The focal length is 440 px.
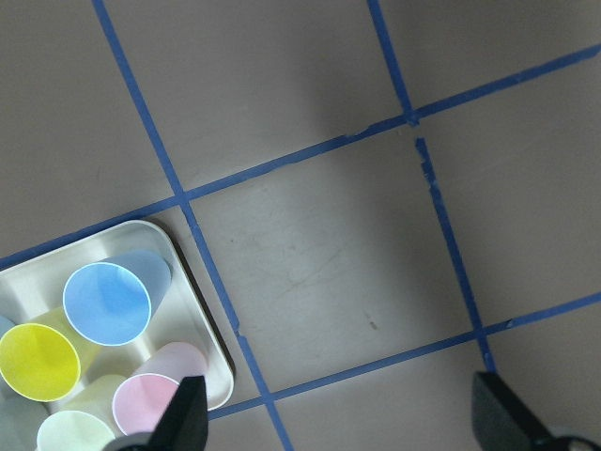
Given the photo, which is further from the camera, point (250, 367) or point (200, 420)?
point (250, 367)

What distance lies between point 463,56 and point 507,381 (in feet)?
1.114

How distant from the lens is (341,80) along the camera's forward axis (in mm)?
408

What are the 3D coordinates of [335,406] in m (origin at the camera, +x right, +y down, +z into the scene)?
(0.036, 0.198, 0.481)

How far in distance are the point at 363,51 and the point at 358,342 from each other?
0.959ft

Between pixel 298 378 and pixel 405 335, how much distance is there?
0.409 feet

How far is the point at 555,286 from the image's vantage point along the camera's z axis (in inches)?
17.56

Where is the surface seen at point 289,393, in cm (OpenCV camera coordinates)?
(-1.5, 18.2, 47.9)

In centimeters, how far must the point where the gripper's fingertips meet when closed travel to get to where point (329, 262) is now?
28.8

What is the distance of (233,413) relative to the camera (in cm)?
48.7

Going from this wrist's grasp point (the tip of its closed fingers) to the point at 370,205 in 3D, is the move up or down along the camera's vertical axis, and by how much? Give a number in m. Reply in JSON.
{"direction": "up", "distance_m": 0.079}

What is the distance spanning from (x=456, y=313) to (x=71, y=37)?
464mm

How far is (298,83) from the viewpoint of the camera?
1.345 ft

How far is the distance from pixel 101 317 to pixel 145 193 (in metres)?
0.125

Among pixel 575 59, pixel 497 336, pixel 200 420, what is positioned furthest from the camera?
pixel 497 336

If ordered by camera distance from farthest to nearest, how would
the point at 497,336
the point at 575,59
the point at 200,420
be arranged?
the point at 497,336, the point at 575,59, the point at 200,420

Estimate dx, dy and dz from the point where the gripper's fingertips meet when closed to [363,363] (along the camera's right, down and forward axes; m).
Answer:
(0.053, 0.089, 0.309)

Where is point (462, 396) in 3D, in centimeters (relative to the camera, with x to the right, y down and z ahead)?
(17.4, 18.5, 47.4)

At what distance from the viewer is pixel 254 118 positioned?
418 mm

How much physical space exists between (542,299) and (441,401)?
0.501 feet

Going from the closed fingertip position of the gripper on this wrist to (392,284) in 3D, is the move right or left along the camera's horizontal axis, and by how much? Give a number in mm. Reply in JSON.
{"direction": "right", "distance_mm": 80}

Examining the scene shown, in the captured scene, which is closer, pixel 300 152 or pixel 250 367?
pixel 300 152

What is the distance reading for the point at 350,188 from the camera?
430 millimetres

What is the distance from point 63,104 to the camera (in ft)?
1.375

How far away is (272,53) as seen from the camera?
405 mm

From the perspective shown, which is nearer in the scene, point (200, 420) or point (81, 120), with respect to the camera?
point (200, 420)

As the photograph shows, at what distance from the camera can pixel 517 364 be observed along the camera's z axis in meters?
0.465
